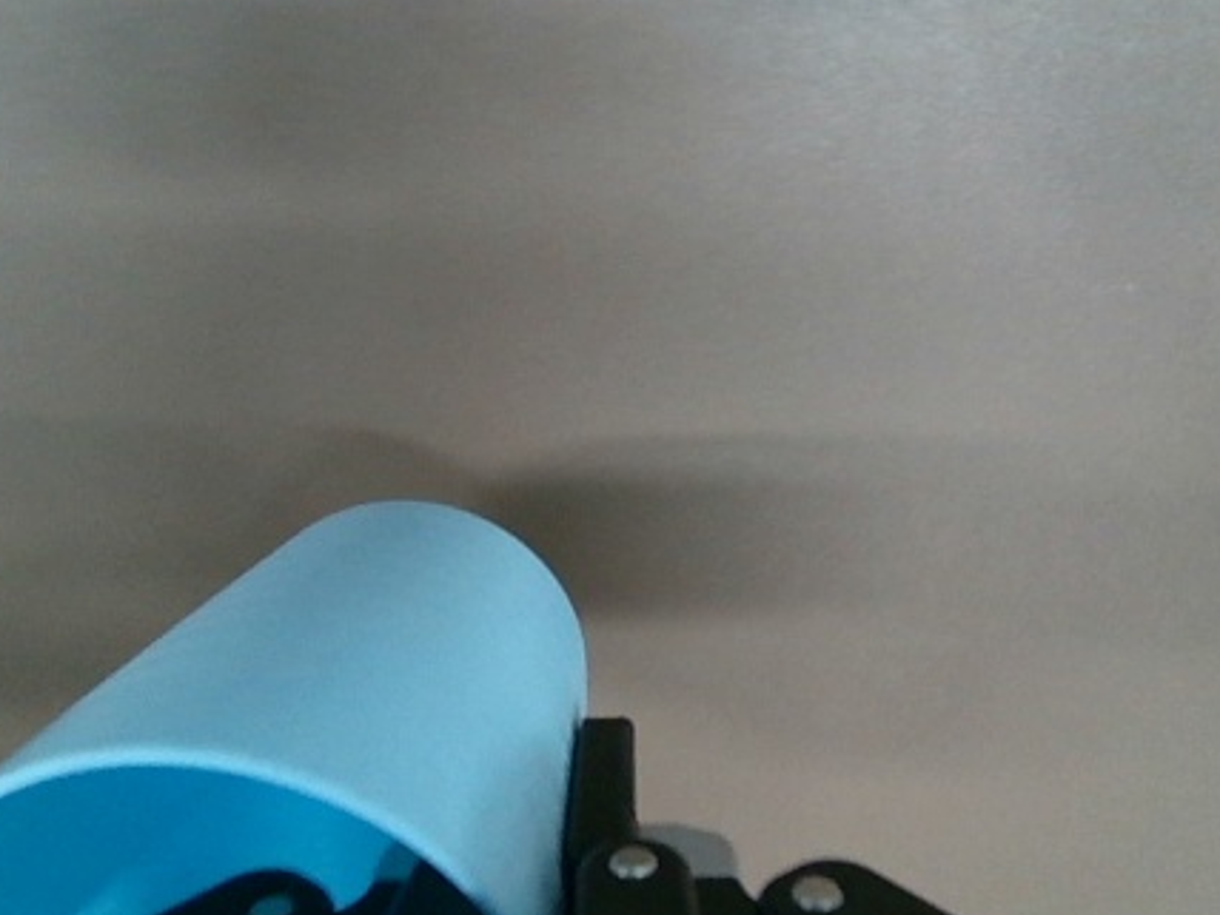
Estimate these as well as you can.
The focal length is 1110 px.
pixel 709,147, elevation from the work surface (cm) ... 0
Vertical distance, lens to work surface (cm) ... 22
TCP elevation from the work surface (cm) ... 8
